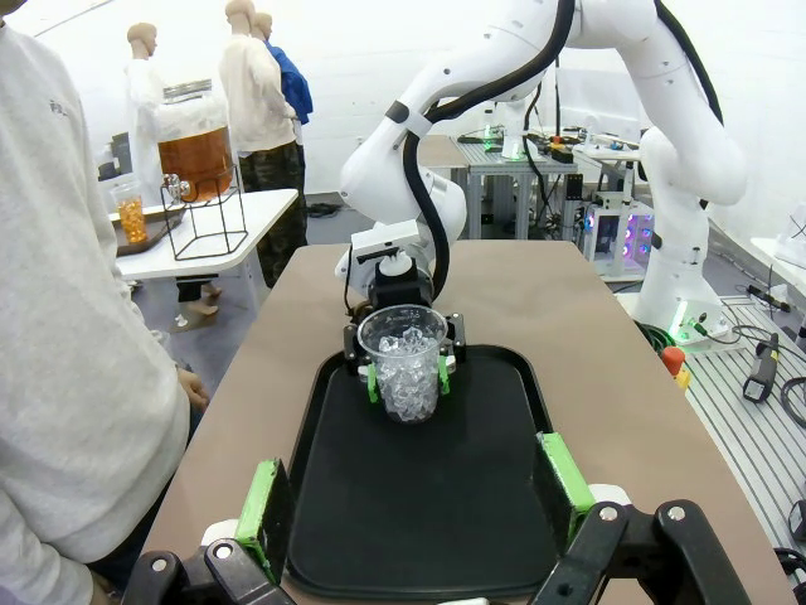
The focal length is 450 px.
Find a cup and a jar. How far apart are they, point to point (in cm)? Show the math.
Cup: at (401, 337), depth ~ 48.1 cm
Jar: at (192, 114), depth ~ 77.1 cm
Offset across the image ~ 61.1 cm
Depth offset = 77.1 - 48.1 = 29.0 cm
Total distance = sqrt(offset across the image**2 + depth offset**2) = sqrt(61.1**2 + 29.0**2) = 67.6 cm
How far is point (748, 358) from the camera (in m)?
0.743
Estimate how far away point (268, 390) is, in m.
0.540
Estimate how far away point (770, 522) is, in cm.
43.8
